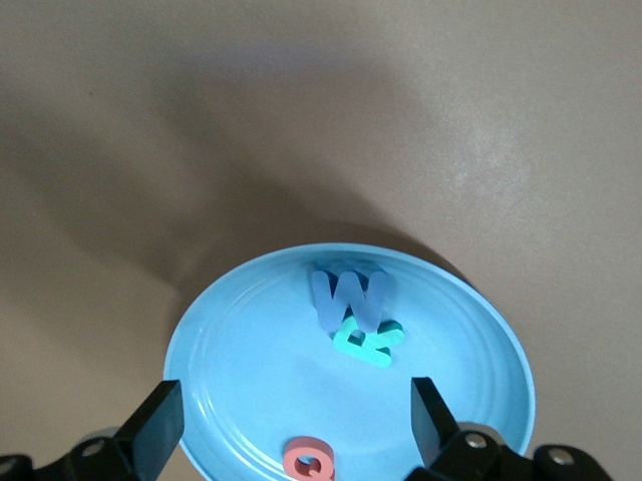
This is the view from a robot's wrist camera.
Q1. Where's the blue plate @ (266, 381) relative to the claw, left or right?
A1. left

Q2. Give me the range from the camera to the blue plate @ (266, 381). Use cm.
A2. 23.1

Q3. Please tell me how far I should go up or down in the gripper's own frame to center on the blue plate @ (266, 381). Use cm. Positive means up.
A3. -3.1

